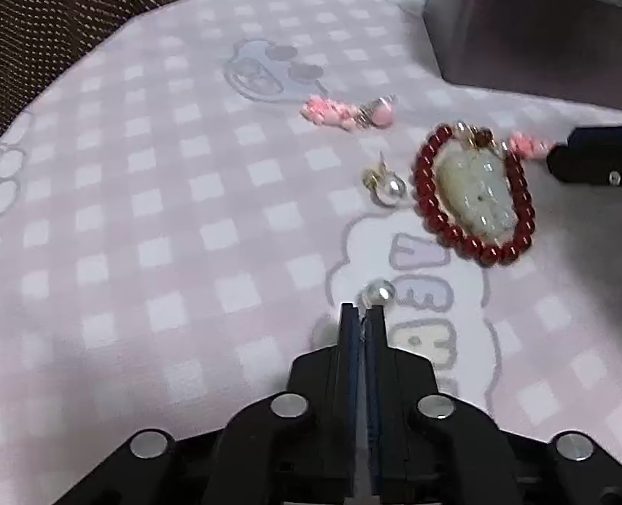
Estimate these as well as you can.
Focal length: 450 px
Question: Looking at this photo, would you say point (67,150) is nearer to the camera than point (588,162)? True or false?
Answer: False

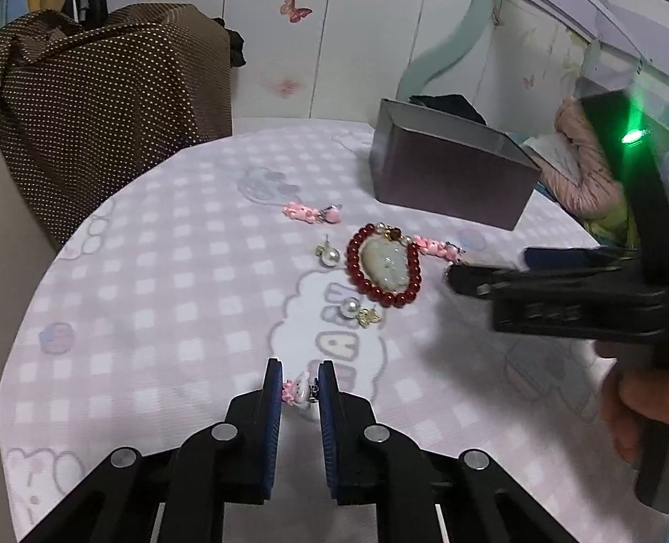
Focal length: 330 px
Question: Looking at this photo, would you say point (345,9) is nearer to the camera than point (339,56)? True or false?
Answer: True

